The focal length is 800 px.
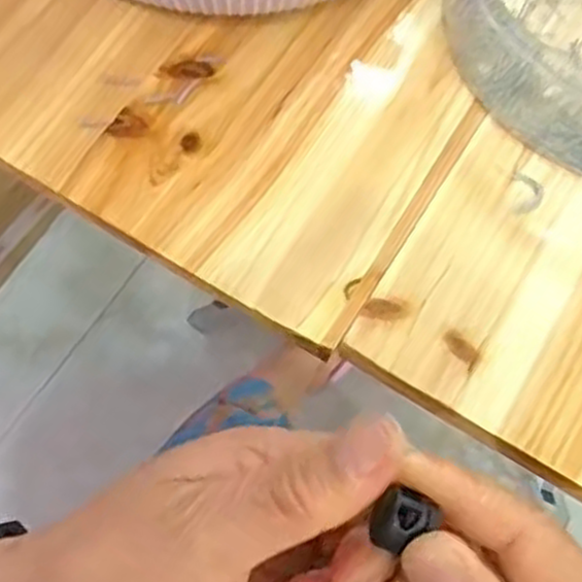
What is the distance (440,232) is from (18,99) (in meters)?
0.199

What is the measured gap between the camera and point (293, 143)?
368mm

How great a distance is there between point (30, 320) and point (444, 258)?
3.092ft

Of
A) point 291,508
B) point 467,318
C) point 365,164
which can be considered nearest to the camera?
point 291,508

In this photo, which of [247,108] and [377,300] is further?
[247,108]

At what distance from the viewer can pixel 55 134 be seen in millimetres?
365

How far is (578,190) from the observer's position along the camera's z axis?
0.359 meters

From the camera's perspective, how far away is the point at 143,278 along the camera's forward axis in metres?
1.167

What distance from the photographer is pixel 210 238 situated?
0.346 meters

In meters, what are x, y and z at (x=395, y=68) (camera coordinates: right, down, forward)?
(0.050, -0.107, 0.388)

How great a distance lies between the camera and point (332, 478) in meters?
0.200

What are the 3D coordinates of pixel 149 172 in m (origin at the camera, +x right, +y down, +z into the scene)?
(-0.062, -0.052, 0.359)

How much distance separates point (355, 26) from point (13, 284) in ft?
2.979

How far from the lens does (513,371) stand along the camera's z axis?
1.057ft

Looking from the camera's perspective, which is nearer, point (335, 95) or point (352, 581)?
point (352, 581)

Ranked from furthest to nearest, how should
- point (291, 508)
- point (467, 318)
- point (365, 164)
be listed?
point (365, 164) > point (467, 318) > point (291, 508)

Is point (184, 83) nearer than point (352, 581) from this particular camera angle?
No

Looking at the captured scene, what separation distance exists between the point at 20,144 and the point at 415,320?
0.189 metres

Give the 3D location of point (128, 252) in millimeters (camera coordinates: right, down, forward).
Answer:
(-231, -54, 1165)

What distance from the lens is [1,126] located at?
36.6 cm

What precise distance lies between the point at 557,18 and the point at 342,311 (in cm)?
19.5

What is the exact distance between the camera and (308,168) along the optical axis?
362 mm

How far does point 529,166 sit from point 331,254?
10.3 cm
